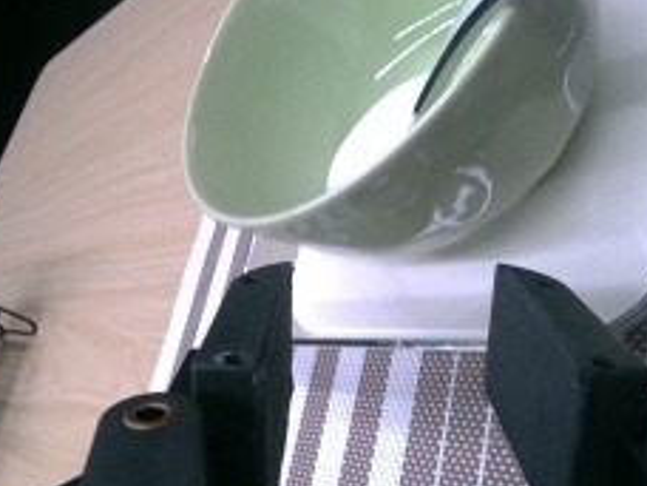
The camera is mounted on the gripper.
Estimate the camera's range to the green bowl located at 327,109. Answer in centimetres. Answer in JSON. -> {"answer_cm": 21.5}
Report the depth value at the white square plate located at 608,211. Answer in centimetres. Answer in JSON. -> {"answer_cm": 15.5}
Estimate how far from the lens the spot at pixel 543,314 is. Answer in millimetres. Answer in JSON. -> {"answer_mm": 83}
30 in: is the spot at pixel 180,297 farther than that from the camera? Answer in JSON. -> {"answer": false}
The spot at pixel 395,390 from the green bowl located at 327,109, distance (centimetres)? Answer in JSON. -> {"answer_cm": 9.8}
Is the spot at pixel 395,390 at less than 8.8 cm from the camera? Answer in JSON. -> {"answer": false}
